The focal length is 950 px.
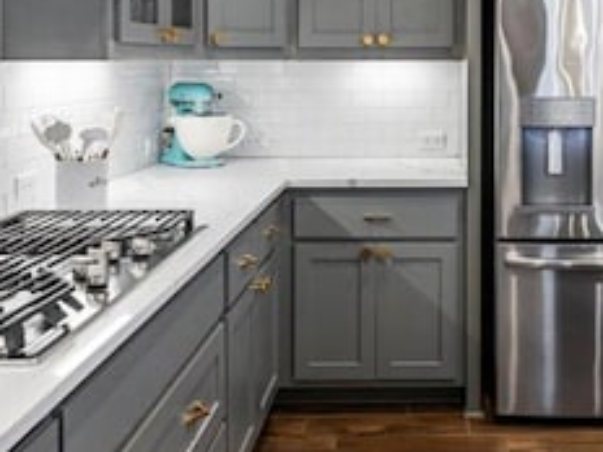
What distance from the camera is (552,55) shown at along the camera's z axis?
3293mm

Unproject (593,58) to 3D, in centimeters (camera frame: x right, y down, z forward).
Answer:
(105, -60, 327)

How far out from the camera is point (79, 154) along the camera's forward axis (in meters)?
2.85

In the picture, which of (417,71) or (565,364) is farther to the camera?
(417,71)

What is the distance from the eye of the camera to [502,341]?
352cm

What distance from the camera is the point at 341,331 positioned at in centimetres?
372

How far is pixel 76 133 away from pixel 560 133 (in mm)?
1629

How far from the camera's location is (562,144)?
3.34 m

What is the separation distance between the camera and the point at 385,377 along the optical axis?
3713 mm

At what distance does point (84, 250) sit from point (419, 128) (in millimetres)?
2290

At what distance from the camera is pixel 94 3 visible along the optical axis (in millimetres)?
2660

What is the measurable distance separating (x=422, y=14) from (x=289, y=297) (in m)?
1.23

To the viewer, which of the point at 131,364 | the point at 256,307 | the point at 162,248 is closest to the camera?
the point at 131,364

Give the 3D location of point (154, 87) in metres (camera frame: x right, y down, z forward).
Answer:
(-0.59, -0.58, 4.04)

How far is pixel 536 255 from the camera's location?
11.2 feet

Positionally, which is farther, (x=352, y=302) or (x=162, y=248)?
(x=352, y=302)

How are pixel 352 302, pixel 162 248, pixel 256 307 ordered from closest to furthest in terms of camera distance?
pixel 162 248
pixel 256 307
pixel 352 302

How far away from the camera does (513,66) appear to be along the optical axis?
10.9 ft

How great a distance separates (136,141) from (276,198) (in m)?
0.67

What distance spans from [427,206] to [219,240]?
4.48 ft

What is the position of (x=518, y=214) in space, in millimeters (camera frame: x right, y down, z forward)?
(790, -39, 3414)

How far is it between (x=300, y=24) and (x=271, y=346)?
128 centimetres

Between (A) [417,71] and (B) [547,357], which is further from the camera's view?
(A) [417,71]
